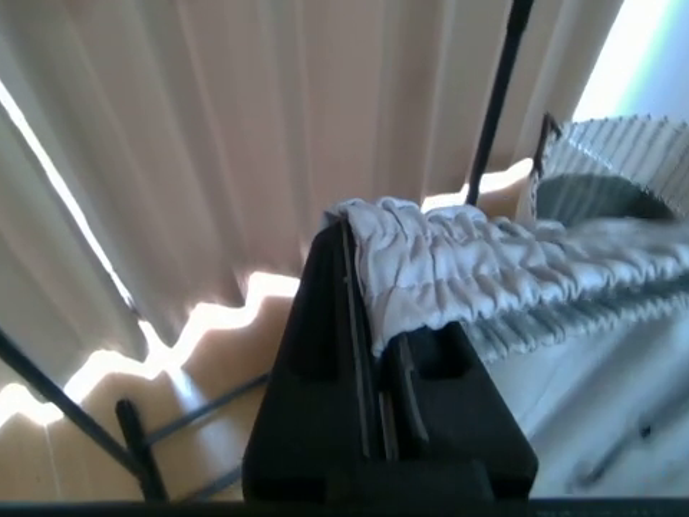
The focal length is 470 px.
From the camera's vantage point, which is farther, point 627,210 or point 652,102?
point 652,102

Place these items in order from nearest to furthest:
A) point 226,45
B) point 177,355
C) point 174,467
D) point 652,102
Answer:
point 226,45 → point 174,467 → point 177,355 → point 652,102

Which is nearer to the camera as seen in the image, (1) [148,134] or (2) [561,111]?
(1) [148,134]

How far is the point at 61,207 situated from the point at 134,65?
0.899 feet

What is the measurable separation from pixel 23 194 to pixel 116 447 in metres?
0.452

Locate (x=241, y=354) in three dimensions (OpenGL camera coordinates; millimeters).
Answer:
(-254, -235, -1150)

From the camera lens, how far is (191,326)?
1.157m

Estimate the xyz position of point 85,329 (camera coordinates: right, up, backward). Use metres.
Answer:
(-0.571, -0.156, -1.009)

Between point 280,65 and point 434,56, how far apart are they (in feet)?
1.268

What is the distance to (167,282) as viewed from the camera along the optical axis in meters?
1.033

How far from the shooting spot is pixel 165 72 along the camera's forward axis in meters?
0.727

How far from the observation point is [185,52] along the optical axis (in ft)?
2.405

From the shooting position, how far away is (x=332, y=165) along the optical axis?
108.7 centimetres

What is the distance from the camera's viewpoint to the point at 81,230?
2.701 feet

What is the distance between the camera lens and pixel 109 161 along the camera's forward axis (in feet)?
2.570

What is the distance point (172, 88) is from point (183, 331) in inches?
24.14

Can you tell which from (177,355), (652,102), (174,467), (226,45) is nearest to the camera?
(226,45)

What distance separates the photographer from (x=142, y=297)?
1.005 meters

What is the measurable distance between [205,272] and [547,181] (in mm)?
789

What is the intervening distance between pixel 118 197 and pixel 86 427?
0.393 metres

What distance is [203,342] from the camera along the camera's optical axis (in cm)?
116.6

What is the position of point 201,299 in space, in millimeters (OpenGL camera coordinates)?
(-350, -100, -1139)
